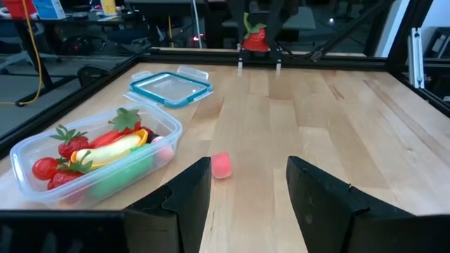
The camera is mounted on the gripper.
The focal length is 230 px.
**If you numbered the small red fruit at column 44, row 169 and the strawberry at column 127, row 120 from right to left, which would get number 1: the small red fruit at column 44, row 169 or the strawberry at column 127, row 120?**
the strawberry

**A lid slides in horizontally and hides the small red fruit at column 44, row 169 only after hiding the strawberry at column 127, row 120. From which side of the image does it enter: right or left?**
right

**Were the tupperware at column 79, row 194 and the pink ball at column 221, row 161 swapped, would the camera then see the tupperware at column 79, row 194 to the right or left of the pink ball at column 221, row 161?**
right

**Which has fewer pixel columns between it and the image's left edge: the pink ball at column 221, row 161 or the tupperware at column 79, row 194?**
the tupperware

